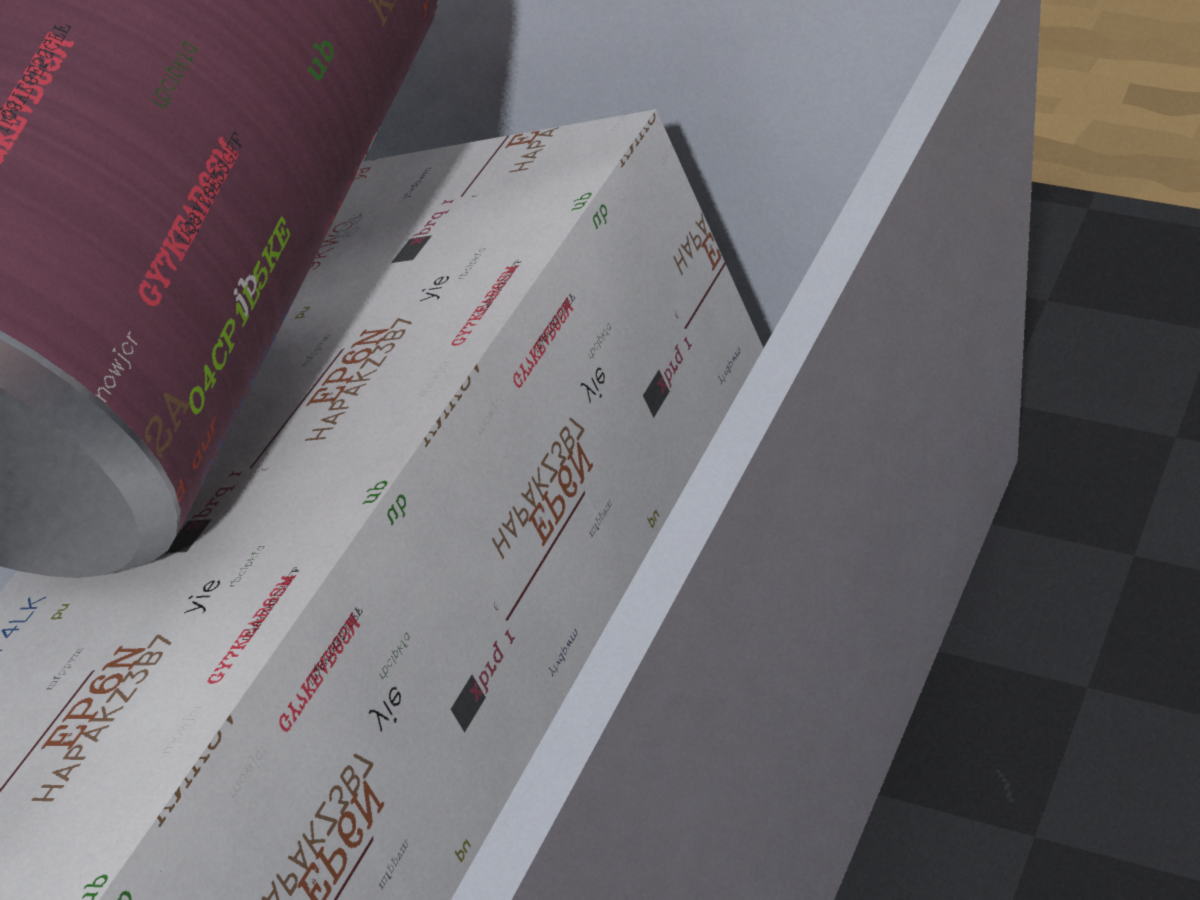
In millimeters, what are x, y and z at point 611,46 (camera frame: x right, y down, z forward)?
(2, -75, 411)

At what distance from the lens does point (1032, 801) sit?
14.98 inches

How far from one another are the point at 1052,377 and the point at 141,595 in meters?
0.216

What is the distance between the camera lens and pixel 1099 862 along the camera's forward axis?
1.213ft

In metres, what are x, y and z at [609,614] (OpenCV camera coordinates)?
(0.002, 0.027, 0.365)

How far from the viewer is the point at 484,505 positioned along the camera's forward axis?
1.111 ft

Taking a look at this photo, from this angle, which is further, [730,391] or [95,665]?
[730,391]

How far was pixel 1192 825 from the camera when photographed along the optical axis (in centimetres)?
37.4

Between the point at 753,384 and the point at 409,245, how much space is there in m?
0.117

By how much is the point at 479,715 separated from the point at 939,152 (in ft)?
0.356

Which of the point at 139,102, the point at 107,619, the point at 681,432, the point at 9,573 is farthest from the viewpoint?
the point at 9,573

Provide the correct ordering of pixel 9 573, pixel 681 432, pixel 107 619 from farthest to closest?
1. pixel 9 573
2. pixel 681 432
3. pixel 107 619

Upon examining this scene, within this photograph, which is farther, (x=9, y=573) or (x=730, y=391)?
(x=9, y=573)

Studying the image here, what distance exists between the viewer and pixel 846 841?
14.51 inches

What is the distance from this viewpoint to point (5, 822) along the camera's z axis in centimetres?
29.1

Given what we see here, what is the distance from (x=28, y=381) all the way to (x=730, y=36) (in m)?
0.164

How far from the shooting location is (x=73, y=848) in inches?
11.00

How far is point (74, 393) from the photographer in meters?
0.286

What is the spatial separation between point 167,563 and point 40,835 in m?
0.055

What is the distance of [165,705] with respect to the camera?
0.297m

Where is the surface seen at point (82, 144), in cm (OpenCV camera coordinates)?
(-6.9, -4.0, 29.5)

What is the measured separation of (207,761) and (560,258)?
0.112m
